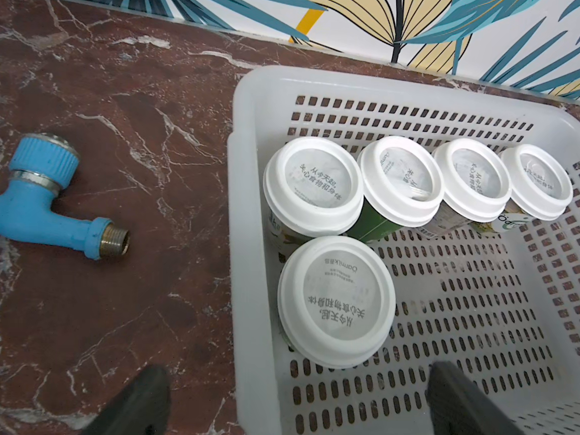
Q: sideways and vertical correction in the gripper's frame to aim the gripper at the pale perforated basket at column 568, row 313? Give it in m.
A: right 0.256 m / down 0.158 m
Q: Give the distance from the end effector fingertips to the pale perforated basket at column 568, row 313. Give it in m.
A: 0.346 m
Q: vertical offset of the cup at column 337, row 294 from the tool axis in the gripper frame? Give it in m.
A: down 0.061 m
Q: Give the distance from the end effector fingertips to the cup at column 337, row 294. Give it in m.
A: 0.114 m
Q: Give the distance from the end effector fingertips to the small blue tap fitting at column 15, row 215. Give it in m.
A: 0.230 m
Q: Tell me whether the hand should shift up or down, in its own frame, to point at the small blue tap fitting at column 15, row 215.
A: down
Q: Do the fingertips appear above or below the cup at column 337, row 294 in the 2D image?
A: below
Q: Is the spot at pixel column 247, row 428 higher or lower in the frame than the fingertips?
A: lower
